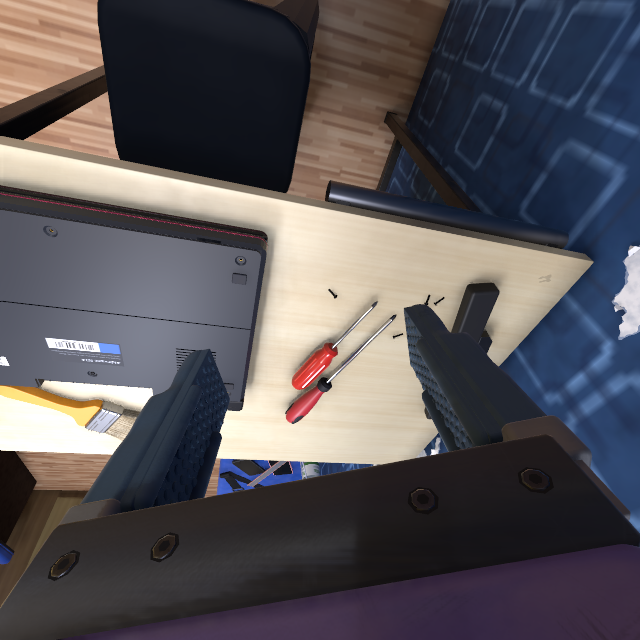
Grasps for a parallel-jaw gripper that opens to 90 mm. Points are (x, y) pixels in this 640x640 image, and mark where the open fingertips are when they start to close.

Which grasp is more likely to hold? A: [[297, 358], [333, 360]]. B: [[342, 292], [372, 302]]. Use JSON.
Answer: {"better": "A", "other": "off_balance"}

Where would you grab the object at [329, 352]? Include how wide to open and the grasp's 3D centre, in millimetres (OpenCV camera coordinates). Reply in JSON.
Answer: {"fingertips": [[317, 337], [344, 348]], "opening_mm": 40, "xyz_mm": [14, 29, 431]}

